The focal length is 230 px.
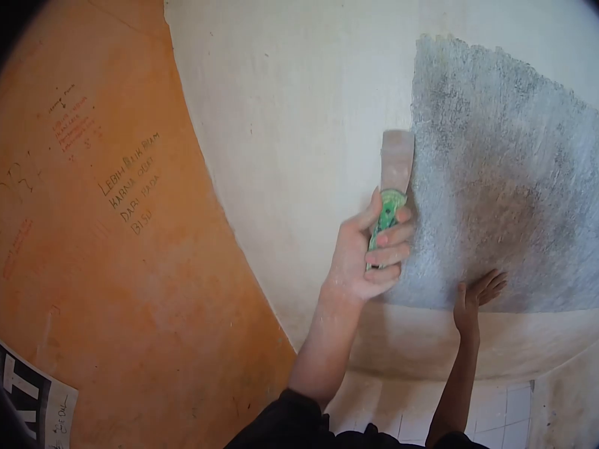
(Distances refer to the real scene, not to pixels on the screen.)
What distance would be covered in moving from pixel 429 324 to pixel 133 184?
0.745m

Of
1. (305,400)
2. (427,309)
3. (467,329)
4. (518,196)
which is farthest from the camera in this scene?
(427,309)

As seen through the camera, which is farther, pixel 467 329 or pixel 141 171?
pixel 467 329

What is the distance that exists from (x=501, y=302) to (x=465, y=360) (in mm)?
203

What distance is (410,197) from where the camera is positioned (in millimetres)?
312

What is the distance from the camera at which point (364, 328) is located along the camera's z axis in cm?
66.6

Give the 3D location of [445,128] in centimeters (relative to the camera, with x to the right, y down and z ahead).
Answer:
(17.5, -12.0, 22.2)

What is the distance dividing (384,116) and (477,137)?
12.5 centimetres

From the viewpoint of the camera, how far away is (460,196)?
273 millimetres

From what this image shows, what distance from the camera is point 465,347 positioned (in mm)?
326

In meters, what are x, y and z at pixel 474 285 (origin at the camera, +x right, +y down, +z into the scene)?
(0.362, 0.125, 0.366)

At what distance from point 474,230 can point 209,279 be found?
498 mm

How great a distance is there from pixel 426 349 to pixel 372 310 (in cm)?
36.5

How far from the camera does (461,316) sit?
1.163 feet

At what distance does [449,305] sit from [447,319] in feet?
0.286

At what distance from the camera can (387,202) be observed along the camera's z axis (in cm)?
25.0

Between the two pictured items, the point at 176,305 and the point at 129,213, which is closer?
the point at 129,213

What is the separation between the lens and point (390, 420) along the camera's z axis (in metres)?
0.986

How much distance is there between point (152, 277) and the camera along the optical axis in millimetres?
298

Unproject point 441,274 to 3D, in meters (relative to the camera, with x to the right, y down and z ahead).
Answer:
(0.282, 0.099, 0.391)

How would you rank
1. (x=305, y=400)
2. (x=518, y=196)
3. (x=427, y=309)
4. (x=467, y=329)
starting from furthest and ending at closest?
(x=427, y=309), (x=467, y=329), (x=305, y=400), (x=518, y=196)

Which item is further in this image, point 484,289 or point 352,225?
point 484,289

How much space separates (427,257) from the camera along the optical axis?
372 millimetres
